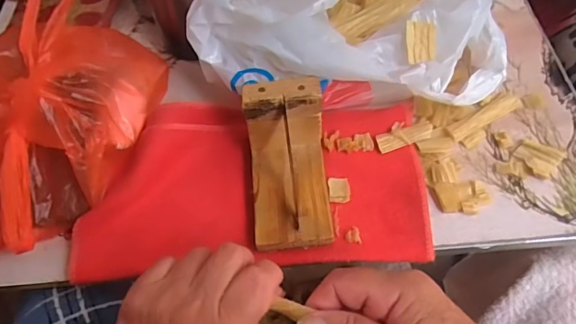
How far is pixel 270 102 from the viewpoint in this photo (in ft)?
1.11

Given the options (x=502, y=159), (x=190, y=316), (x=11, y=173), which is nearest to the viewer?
(x=190, y=316)

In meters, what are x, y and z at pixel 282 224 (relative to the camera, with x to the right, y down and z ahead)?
(-0.004, 0.048, 0.351)

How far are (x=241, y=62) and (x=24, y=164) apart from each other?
190 mm

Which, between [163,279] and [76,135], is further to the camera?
[76,135]

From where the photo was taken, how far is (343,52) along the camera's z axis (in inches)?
14.17

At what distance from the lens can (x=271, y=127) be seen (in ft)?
1.19

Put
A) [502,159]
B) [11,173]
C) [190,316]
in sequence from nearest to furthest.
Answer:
1. [190,316]
2. [11,173]
3. [502,159]

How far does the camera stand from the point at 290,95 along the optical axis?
0.34 metres

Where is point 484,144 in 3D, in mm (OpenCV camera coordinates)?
(173, -16, 401)

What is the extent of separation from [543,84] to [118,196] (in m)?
0.40

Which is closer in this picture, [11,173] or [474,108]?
[11,173]

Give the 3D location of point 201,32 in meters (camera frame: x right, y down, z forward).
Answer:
(-0.071, -0.106, 0.374)

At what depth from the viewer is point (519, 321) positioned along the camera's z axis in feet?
1.23

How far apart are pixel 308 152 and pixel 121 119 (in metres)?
0.17

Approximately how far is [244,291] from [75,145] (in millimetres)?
206

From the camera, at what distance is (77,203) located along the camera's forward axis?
0.38 metres

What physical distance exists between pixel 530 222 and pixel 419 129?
0.382 feet

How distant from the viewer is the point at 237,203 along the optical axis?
38.1cm

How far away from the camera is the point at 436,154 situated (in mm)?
394

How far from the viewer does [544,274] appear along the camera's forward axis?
0.37 meters

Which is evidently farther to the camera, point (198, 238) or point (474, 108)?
point (474, 108)

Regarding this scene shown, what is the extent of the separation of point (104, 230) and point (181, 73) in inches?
7.17
